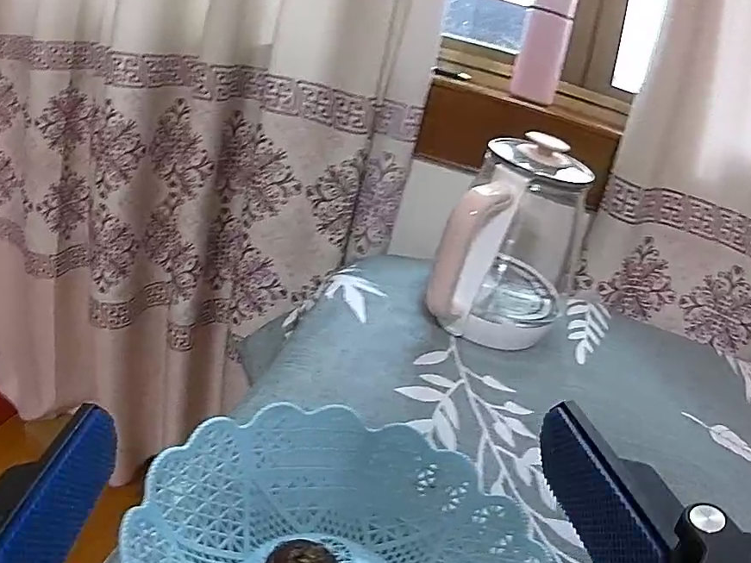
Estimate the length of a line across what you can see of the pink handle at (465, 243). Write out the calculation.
Physical size ≈ 13.1 cm
Edge pixels: (435, 314), (491, 183)
Size in pixels = √((491 - 435)² + (314 - 183)²) = 142 px
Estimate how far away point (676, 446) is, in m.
0.40
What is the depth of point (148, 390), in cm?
95.0
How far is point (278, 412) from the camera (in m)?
0.30
